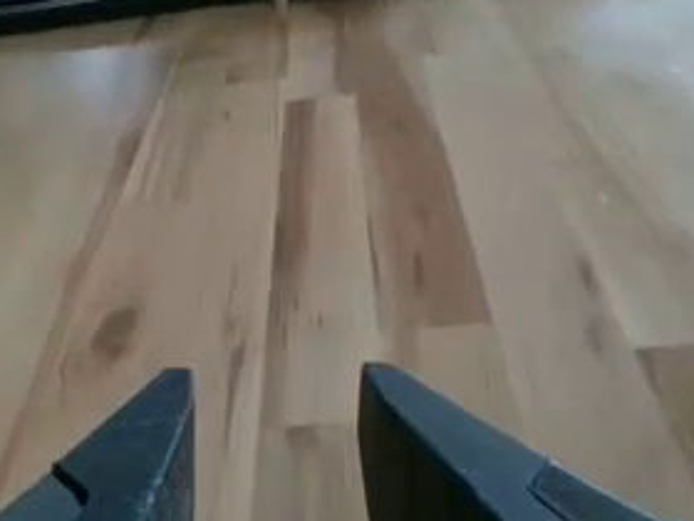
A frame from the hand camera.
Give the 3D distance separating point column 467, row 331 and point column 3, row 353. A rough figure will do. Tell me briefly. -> Roughly 0.19 metres.
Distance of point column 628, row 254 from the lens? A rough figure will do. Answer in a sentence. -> The depth is 0.35 metres.
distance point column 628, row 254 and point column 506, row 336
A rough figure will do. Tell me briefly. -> approx 0.07 metres
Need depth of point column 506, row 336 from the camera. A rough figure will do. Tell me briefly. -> Approximately 0.32 metres.
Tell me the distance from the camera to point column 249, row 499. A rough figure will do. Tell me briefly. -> Approximately 0.26 metres.
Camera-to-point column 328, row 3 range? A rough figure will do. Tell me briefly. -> Approximately 0.67 metres.
